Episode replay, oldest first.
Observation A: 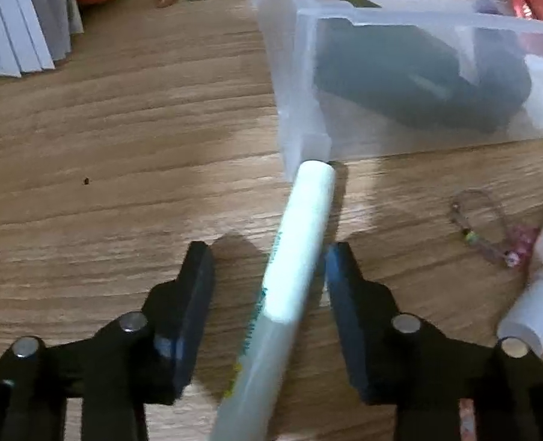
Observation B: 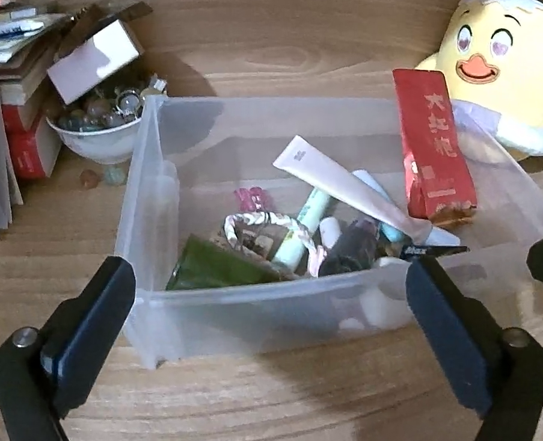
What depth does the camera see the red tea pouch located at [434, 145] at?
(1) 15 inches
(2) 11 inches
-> 2
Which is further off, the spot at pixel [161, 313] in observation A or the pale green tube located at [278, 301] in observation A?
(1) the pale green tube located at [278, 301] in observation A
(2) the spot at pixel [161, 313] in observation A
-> 1
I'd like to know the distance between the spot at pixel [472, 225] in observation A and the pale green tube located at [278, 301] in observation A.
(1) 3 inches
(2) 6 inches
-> 1
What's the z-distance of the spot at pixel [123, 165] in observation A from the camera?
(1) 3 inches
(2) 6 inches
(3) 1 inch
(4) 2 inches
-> 2
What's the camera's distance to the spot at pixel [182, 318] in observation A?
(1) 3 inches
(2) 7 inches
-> 1
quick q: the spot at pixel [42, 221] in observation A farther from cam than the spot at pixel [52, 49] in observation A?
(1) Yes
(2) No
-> 2
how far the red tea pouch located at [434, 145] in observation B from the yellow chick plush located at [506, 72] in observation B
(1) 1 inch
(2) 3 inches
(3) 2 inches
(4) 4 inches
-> 4
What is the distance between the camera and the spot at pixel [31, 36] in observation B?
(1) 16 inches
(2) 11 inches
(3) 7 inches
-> 3
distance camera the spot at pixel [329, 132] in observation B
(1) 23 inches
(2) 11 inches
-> 2
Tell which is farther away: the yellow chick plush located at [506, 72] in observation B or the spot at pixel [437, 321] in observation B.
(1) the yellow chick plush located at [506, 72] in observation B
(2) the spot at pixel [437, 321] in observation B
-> 1
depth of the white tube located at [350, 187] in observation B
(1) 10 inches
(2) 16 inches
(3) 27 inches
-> 1
